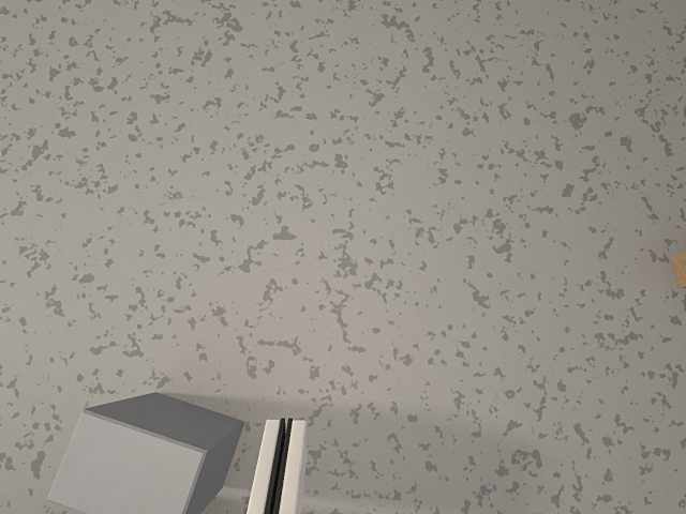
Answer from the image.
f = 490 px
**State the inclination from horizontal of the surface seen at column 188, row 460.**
~0°

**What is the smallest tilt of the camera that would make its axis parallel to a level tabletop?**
~79°

